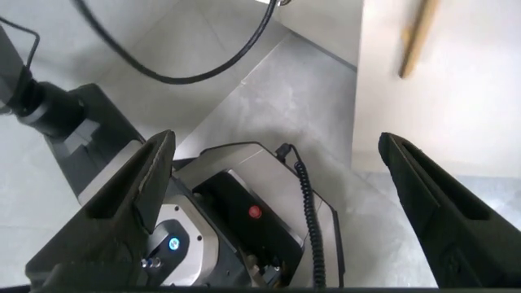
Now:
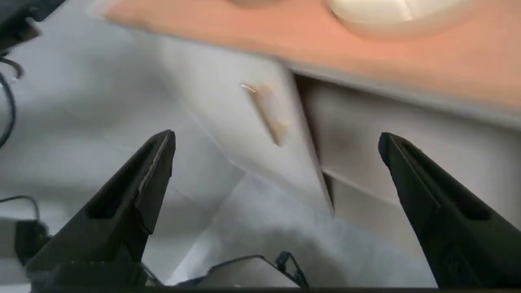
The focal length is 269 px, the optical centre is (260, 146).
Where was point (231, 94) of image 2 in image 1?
out of view
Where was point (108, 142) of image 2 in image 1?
out of view
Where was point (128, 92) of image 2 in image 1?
out of view
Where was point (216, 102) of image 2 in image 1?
out of view
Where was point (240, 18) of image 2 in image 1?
out of view
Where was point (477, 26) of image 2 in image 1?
out of view
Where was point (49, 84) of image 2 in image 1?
out of view
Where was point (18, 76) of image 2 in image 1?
out of view
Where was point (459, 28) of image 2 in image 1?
out of view
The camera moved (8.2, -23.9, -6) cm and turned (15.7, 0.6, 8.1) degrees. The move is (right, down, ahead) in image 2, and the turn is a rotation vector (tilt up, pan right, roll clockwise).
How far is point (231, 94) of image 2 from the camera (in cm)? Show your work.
Match in image 1: out of view, so can't triangulate
Depth by eye ≈ 46.6 cm
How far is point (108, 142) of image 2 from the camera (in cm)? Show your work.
Match in image 1: out of view, so can't triangulate
Depth by eye ≈ 64.6 cm
